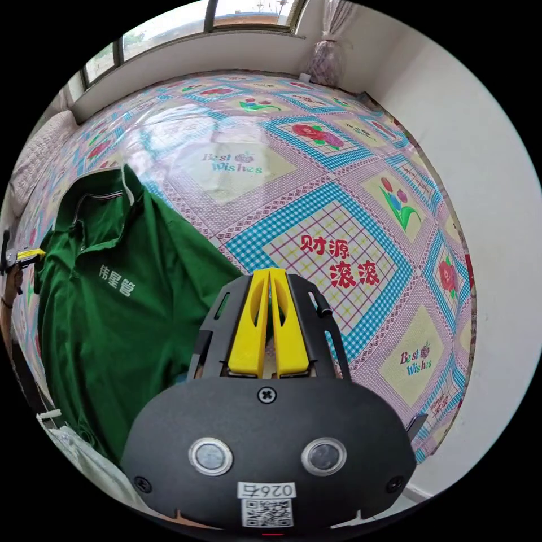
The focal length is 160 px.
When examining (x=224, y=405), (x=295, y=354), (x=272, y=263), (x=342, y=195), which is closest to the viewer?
(x=224, y=405)

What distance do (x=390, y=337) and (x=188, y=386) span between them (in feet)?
1.164

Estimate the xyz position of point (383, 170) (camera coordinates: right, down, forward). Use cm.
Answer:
(37.9, -34.9, 38.6)

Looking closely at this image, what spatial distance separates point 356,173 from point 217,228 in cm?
39.8

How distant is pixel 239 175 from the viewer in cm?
29.7

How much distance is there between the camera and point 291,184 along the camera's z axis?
0.306 m

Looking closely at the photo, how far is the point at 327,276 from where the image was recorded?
26.6 centimetres

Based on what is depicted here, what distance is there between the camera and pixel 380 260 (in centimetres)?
28.8

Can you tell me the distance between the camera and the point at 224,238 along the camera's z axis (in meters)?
0.259

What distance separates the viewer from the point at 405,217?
342 mm

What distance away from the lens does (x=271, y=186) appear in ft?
0.978

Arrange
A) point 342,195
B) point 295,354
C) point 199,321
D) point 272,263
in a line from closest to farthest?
point 295,354, point 199,321, point 272,263, point 342,195

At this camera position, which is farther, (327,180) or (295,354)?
(327,180)

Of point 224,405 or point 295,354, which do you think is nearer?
point 224,405

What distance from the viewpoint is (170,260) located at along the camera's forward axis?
0.768 ft

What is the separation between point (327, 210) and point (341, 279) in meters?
0.143

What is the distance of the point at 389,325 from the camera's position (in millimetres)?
259

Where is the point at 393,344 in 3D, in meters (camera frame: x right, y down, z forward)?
(0.253, 0.146, 0.249)

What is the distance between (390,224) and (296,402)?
435 mm

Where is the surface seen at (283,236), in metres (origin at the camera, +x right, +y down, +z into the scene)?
(0.021, -0.065, 0.272)

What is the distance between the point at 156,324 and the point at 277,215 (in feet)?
0.925

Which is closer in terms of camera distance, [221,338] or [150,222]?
[221,338]

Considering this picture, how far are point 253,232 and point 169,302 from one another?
184 mm
